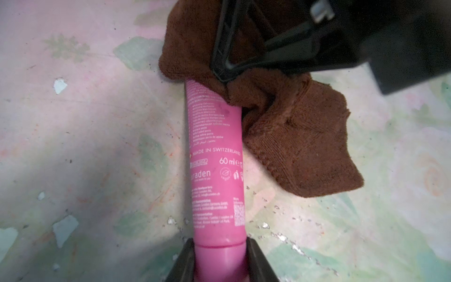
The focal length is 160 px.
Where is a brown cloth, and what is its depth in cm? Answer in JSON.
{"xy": [295, 112], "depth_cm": 10.9}
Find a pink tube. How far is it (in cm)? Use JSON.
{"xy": [213, 118], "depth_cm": 9.5}
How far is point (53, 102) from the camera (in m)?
0.111
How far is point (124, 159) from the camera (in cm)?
10.6
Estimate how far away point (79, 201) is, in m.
0.098
